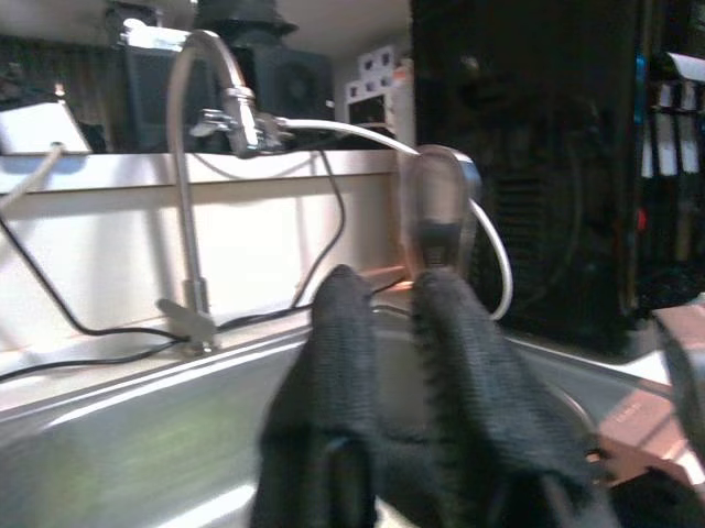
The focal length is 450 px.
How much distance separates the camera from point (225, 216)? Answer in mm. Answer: roughly 586 millimetres
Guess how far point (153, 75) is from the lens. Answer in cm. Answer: roughly 58.9 centimetres
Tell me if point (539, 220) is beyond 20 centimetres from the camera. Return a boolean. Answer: true
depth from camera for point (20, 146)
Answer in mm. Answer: roughly 412 millimetres
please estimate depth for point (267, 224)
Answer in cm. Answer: roughly 62.6 centimetres
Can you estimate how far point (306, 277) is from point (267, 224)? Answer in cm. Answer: roughly 9.4 centimetres
